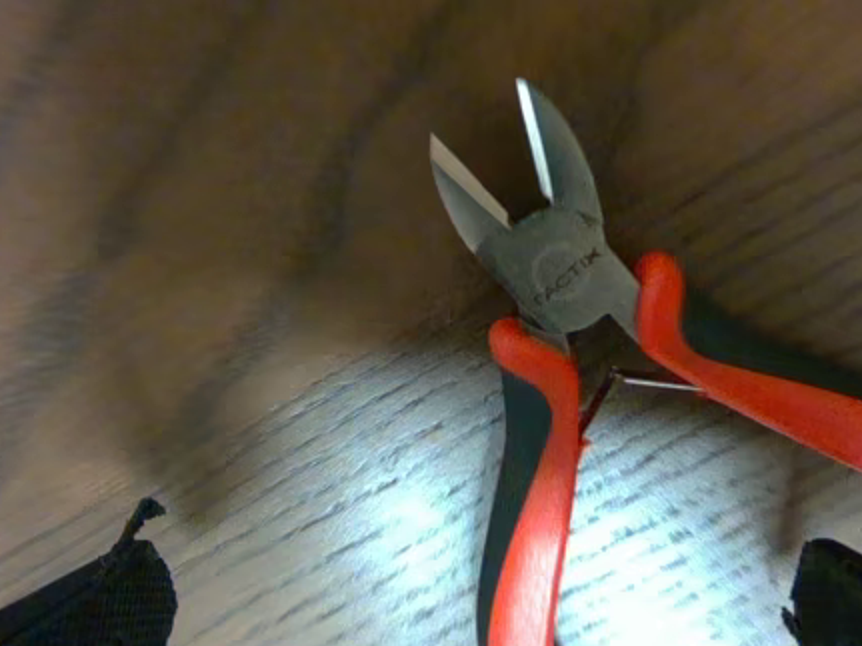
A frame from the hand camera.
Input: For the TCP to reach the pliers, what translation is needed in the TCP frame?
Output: 4.6 cm right, 3.1 cm up and 0.3 cm back
